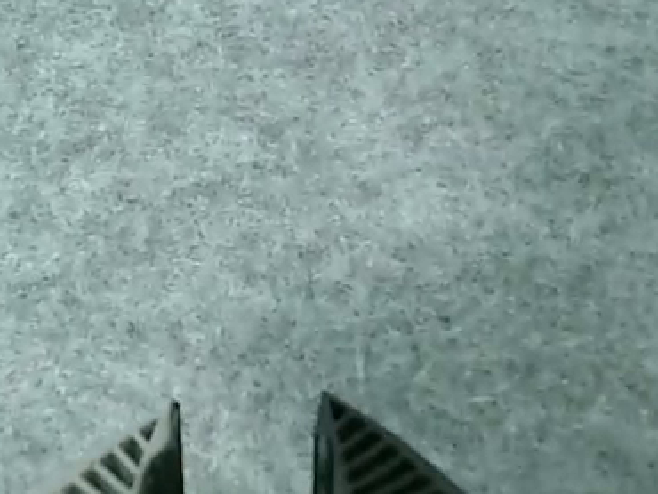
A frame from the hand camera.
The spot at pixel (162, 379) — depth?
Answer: The spot at pixel (162, 379) is at a depth of 16.6 centimeters.
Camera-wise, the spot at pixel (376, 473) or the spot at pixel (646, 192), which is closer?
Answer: For the spot at pixel (376, 473) versus the spot at pixel (646, 192), closer to the camera is the spot at pixel (376, 473).
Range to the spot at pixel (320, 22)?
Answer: The camera sees the spot at pixel (320, 22) at a depth of 17.9 centimeters.
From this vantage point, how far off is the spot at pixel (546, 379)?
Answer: The camera sees the spot at pixel (546, 379) at a depth of 16.7 centimeters.
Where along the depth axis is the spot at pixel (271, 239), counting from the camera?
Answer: From where the picture was taken, the spot at pixel (271, 239) is about 17.1 centimeters away.
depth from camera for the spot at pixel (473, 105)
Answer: In camera coordinates, the spot at pixel (473, 105) has a depth of 17.7 centimeters.
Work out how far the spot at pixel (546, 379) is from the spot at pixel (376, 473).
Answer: The real-world distance between the spot at pixel (546, 379) and the spot at pixel (376, 473) is approximately 7.0 centimeters.
